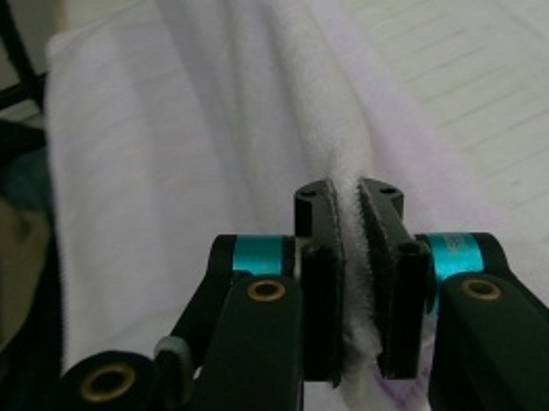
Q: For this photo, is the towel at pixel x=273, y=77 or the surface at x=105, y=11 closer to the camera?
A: the towel at pixel x=273, y=77
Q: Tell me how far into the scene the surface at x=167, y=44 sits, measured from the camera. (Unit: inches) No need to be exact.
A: 13 in
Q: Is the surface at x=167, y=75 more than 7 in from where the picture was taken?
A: yes
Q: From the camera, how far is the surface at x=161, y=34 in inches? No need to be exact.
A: 13 in
